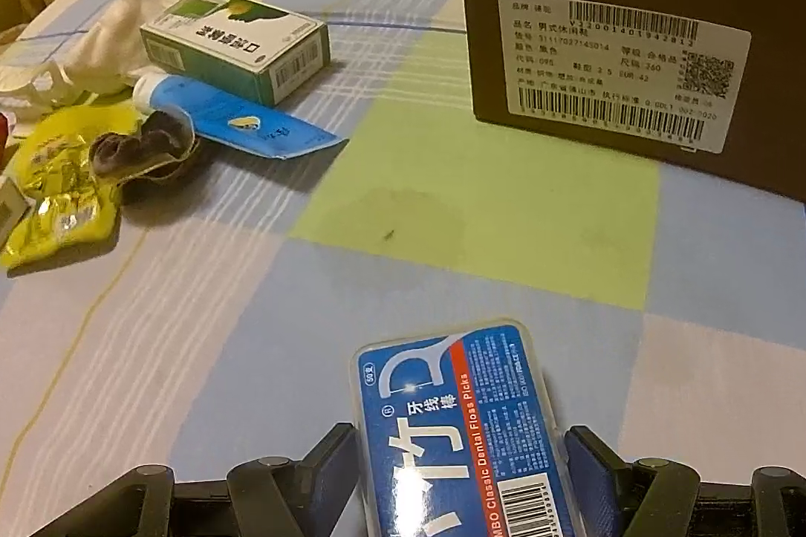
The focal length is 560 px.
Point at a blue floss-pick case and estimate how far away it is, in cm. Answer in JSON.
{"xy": [463, 451], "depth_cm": 12.9}
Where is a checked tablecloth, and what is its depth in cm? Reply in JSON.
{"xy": [501, 206], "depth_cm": 23.2}
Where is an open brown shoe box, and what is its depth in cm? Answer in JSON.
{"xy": [723, 36], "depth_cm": 17.6}
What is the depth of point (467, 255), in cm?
21.8
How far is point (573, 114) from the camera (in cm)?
23.7
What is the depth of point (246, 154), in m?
0.259
